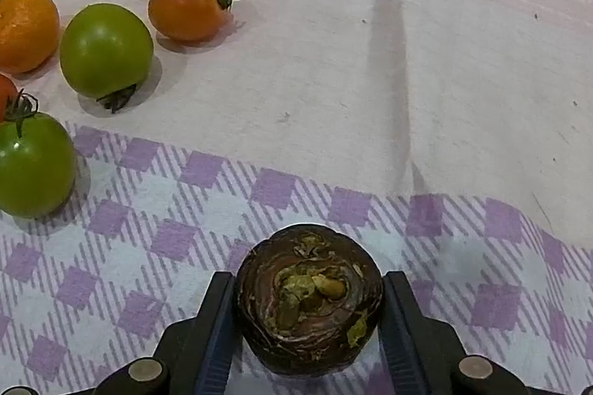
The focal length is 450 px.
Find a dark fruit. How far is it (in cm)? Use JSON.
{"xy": [308, 298], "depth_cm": 10.1}
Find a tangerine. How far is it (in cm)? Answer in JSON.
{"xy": [19, 31], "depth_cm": 15.5}
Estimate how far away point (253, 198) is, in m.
0.14
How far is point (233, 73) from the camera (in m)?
0.17
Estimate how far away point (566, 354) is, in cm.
11.1
